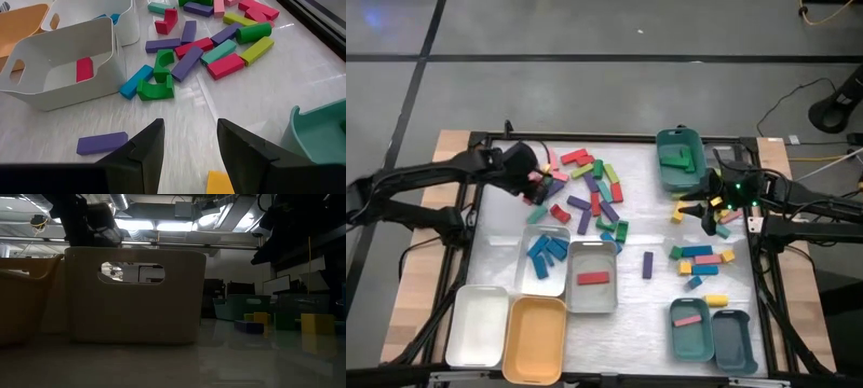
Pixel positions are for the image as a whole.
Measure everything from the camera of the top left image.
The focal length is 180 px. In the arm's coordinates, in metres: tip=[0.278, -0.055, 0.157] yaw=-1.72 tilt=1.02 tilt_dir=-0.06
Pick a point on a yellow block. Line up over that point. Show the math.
Yellow block: pixel (220, 182)
Where the gripper would land: (197, 182)
Error right in the image ≈ 0.029 m
Error up in the image ≈ -0.004 m
Image right, in the arm's axes = (cos(yaw), sin(yaw)) = (cos(-1.72), sin(-1.72)) = (-0.149, -0.989)
Image up, in the arm's axes = (-sin(yaw), cos(yaw)) = (0.989, -0.149)
Move = error right × image right + error up × image up = 0.029 × (-0.149, -0.989) + (-0.004) × (0.989, -0.149) = (-0.008, -0.028) m
Goal = tip + move = (0.278, -0.055) + (-0.008, -0.028) = (0.270, -0.083) m
Length of the move = √((-0.008)² + (-0.028)²) = 0.029 m
Lined up before moving (within 0.02 m)? 0.029 ≥ 0.02, so no
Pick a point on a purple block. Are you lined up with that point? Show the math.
Purple block: pixel (101, 144)
Where the gripper would land: (197, 182)
Error right in the image ≈ -0.139 m
Error up in the image ≈ 0.054 m
Image right, in the arm's axes = (cos(yaw), sin(yaw)) = (cos(-1.72), sin(-1.72)) = (-0.149, -0.989)
Image up, in the arm's axes = (-sin(yaw), cos(yaw)) = (0.989, -0.149)
Move = error right × image right + error up × image up = -0.139 × (-0.149, -0.989) + 0.054 × (0.989, -0.149) = (0.074, 0.129) m
Goal = tip + move = (0.278, -0.055) + (0.074, 0.129) = (0.352, 0.074) m
Length of the move = √(0.074² + 0.129²) = 0.149 m
Lined up (within 0.02 m)? 0.149 ≥ 0.02, so no
